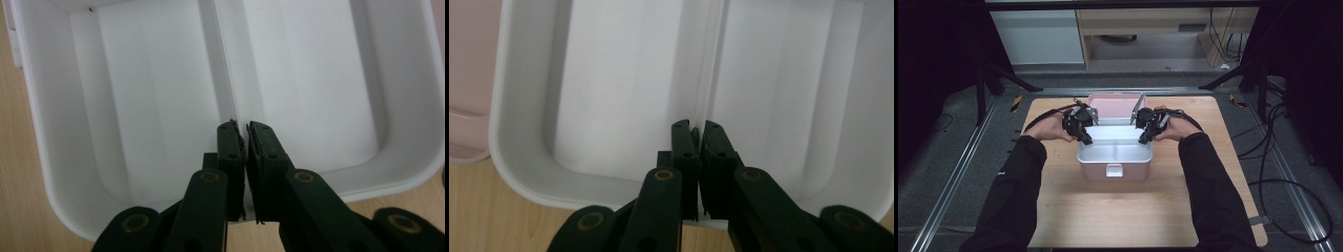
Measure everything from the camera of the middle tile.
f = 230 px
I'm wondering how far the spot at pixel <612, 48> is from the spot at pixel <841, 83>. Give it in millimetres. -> about 179 mm
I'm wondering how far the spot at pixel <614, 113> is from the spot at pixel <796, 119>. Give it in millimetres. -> about 141 mm
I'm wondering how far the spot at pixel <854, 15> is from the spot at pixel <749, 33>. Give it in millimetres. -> about 83 mm
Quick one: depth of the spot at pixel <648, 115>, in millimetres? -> about 172 mm
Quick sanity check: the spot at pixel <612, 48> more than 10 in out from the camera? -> no
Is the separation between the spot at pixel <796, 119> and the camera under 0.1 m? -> no
